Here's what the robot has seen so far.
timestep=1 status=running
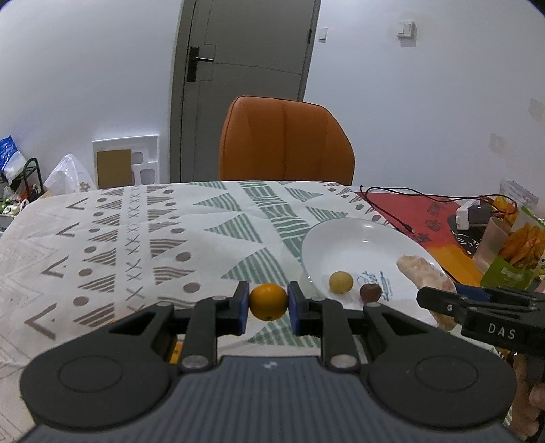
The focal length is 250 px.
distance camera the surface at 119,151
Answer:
1.338 m
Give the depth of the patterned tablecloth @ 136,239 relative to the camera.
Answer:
0.300 m
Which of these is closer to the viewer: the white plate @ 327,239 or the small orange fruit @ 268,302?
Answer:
the small orange fruit
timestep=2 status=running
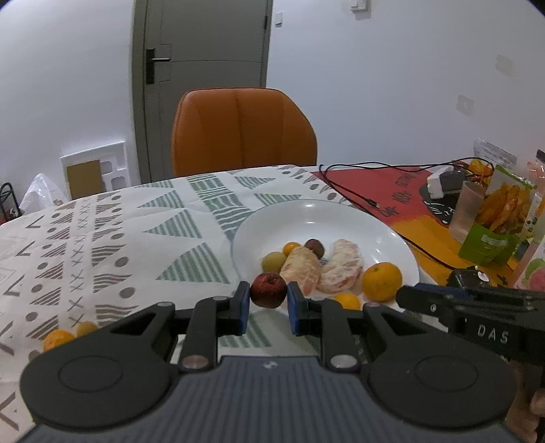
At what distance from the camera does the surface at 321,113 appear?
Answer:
1.173 m
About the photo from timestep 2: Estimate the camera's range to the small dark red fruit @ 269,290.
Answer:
0.134 m
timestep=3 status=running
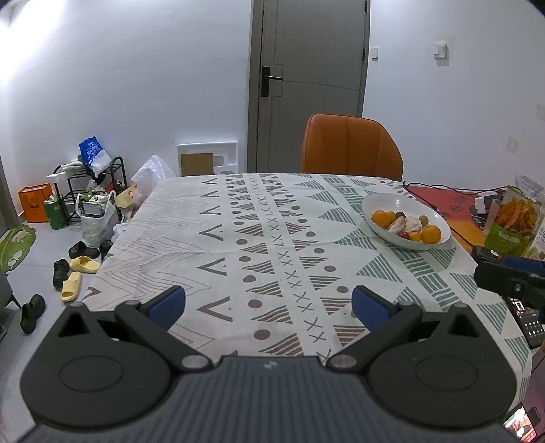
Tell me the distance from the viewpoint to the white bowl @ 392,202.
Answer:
0.544 m
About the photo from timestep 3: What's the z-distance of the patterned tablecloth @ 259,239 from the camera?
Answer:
0.441 m
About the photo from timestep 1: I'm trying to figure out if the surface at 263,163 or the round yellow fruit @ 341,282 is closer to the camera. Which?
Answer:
the round yellow fruit @ 341,282
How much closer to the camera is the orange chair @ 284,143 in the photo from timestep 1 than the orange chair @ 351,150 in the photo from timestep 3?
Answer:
0.208 m
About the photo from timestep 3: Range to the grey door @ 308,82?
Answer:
1.632 m
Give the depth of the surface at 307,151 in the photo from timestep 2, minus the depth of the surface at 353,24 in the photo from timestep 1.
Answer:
-0.212 m
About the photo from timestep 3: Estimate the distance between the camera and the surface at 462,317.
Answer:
0.070 m
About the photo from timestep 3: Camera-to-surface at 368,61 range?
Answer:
1.549 m
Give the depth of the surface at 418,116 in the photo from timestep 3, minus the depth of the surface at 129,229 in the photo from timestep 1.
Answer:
0.847 m
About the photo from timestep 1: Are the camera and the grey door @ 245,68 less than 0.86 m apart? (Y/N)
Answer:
N
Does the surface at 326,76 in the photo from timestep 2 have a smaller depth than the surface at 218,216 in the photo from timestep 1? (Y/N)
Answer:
N
